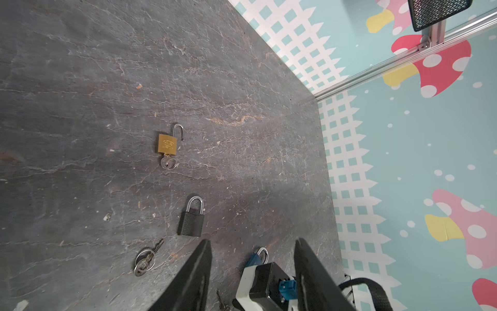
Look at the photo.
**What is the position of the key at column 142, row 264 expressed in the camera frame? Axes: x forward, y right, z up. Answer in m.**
(0.195, -0.123, -0.121)

